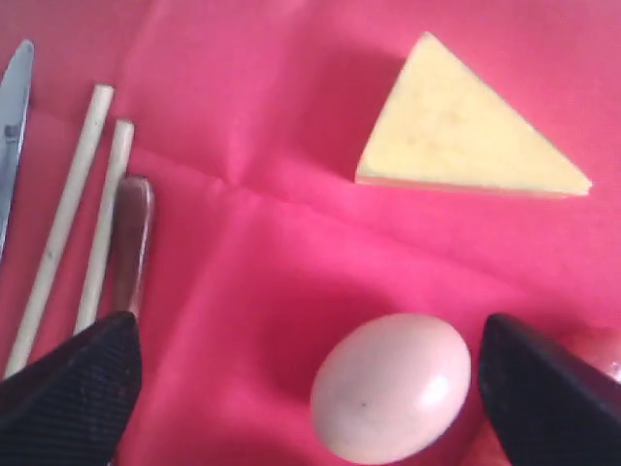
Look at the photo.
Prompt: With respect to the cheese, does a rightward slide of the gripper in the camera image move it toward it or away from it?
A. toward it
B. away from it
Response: A.

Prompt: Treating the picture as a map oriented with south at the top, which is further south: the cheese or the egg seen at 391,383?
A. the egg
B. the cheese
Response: B.

